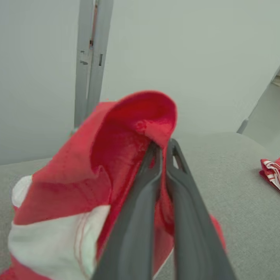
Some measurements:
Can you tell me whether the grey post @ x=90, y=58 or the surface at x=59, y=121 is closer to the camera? The grey post @ x=90, y=58
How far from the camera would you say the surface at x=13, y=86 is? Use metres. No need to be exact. About 0.52 m
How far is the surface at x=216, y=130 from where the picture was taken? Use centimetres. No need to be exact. About 109 cm
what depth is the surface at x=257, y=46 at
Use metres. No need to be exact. About 0.80 m
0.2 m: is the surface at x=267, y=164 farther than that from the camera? Yes
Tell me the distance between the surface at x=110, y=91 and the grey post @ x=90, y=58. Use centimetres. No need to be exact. About 13 cm
